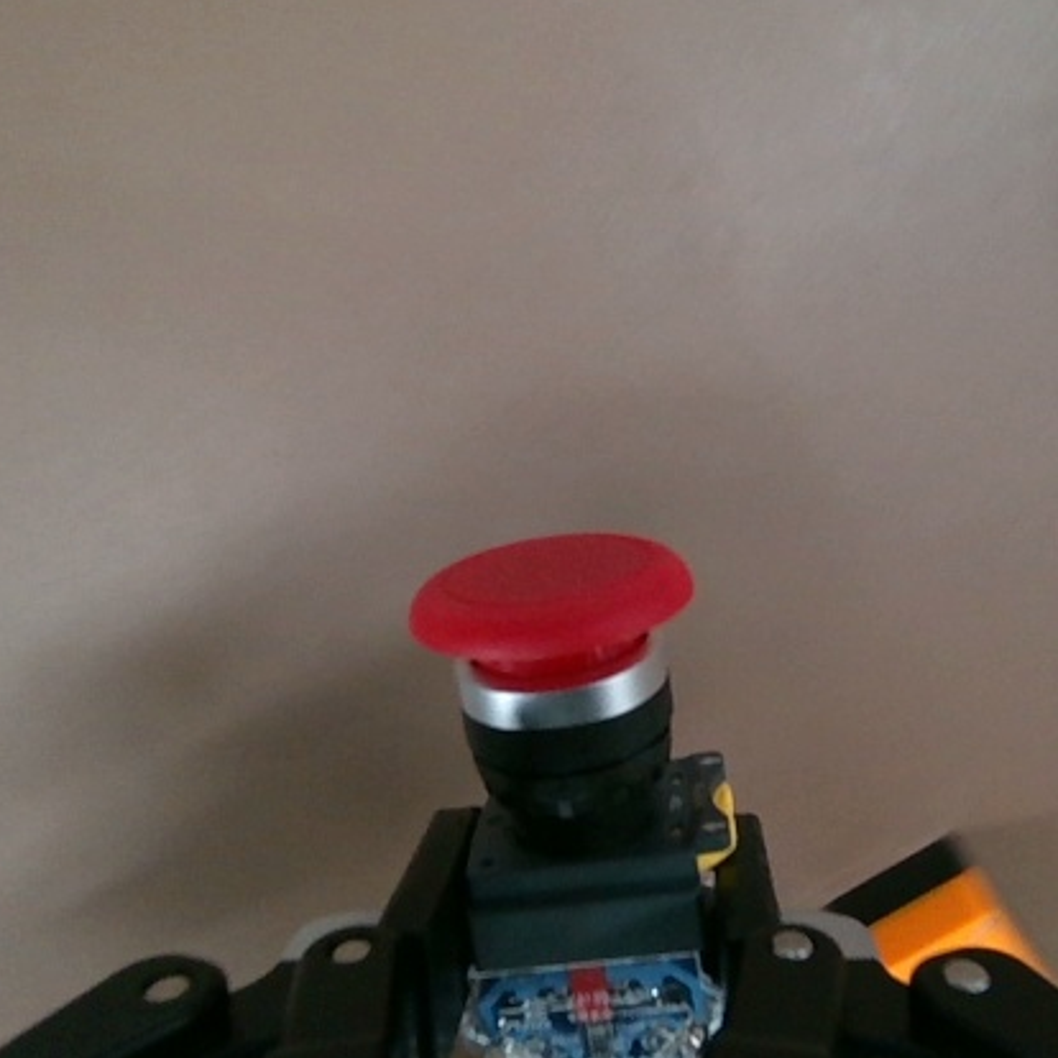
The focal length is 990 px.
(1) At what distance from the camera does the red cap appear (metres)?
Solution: 0.128
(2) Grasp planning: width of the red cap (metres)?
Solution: 0.036
